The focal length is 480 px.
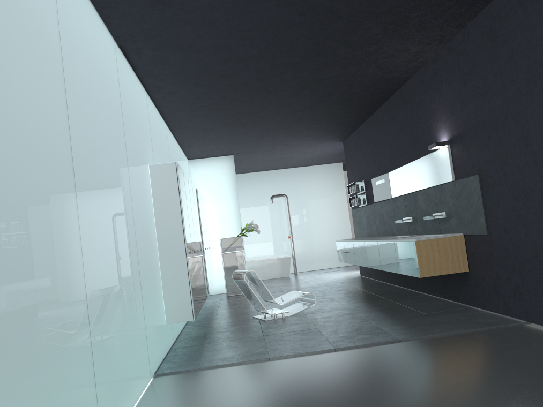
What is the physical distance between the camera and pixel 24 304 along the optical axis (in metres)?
2.40

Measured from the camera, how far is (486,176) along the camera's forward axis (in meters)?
6.13

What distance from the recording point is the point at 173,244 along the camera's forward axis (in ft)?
21.5

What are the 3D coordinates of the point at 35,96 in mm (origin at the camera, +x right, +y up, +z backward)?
(-1427, 648, -2880)

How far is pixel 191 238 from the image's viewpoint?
740 centimetres

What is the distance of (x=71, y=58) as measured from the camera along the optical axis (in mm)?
3702

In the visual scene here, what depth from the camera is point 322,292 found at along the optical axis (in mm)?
10588

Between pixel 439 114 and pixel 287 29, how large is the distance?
2954mm

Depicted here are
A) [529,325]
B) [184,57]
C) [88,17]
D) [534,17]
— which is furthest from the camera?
[184,57]

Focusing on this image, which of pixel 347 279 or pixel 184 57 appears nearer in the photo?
pixel 184 57

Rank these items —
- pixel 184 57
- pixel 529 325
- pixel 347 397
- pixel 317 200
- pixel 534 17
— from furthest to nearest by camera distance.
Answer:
1. pixel 317 200
2. pixel 184 57
3. pixel 529 325
4. pixel 534 17
5. pixel 347 397

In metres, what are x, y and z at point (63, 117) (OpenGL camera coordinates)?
(-1.46, 0.60, -3.34)

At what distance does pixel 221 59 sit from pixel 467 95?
332 centimetres

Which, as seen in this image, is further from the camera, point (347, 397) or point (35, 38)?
point (347, 397)

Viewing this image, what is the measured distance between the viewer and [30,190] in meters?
2.64

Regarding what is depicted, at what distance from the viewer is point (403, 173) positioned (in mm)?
8941

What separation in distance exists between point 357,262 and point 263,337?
432 centimetres

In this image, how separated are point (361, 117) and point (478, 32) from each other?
4.77 m

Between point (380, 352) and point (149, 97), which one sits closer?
point (380, 352)

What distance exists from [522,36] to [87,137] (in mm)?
4541

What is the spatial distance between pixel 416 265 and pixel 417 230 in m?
1.86

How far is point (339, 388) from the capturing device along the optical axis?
13.5ft

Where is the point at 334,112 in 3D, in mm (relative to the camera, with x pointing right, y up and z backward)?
(1320, 1895, -9963)
